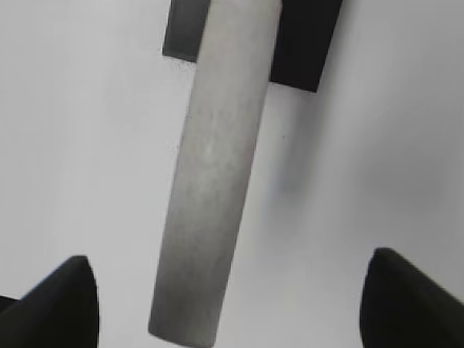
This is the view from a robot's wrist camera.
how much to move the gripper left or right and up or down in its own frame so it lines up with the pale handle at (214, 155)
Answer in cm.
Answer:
left: 0.4 centimeters, up: 2.9 centimeters
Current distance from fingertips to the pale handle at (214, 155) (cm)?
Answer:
3.4 centimeters
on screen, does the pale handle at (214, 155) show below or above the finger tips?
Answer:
above
